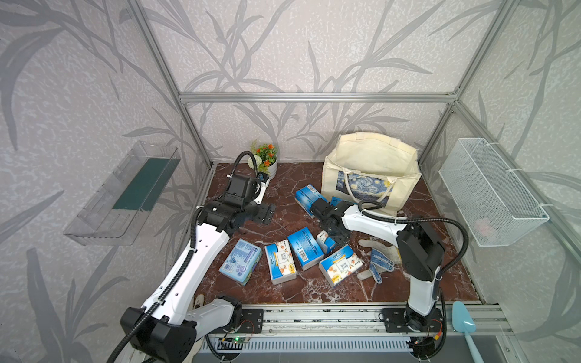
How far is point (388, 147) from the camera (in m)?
0.957
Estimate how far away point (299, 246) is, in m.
0.849
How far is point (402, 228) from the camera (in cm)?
51.7
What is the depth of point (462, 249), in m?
0.498
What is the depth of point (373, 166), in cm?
103.8
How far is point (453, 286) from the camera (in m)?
0.829
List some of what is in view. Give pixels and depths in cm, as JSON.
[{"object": "orange floral tissue pack", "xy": [338, 265], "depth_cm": 80.1}, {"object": "white wire mesh basket", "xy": [500, 209], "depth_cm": 62.9}]
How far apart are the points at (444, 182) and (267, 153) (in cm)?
76.4
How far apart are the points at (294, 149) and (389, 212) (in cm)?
57.5
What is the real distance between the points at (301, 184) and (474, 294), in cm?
82.1
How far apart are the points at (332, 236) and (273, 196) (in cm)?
41.1
